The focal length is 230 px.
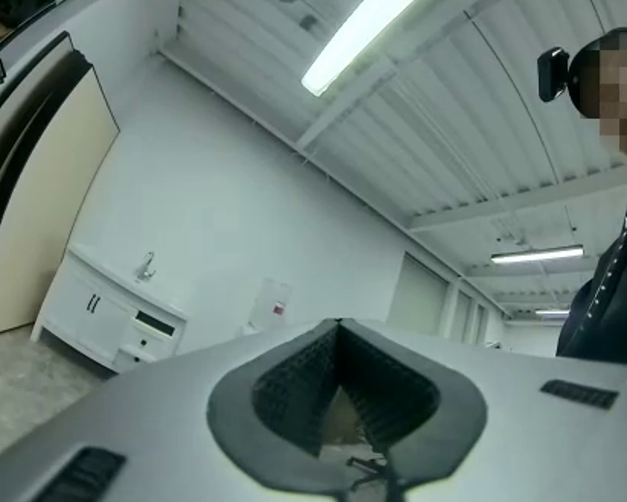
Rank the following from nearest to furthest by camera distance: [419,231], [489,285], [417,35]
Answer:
[417,35]
[419,231]
[489,285]

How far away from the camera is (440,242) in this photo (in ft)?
11.465

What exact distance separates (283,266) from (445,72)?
231.7 cm

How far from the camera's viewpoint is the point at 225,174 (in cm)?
223.0

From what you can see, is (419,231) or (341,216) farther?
(419,231)

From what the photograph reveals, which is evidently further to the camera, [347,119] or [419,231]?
[419,231]

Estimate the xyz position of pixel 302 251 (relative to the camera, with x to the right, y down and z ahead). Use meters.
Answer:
(-0.129, 0.011, 2.595)

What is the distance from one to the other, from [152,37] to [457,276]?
583.9 centimetres

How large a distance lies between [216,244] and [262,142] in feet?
4.073

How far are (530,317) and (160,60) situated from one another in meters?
7.982

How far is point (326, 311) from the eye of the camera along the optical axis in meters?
2.702

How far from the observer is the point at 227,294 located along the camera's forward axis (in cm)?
221.8

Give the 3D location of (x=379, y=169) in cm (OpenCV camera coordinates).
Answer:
(77.8, -95.0, 250.7)

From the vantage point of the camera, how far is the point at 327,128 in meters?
2.227

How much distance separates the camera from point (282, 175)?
2.511 meters

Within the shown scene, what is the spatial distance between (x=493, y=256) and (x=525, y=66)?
244.9 cm

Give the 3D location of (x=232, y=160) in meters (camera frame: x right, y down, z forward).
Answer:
(-0.879, -0.931, 2.254)

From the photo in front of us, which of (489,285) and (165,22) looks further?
(489,285)

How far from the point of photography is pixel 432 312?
388.0 cm

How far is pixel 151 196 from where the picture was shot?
1904mm

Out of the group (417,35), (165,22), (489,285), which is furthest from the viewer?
(489,285)

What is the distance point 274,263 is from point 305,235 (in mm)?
480

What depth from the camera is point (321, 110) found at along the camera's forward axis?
2014 millimetres
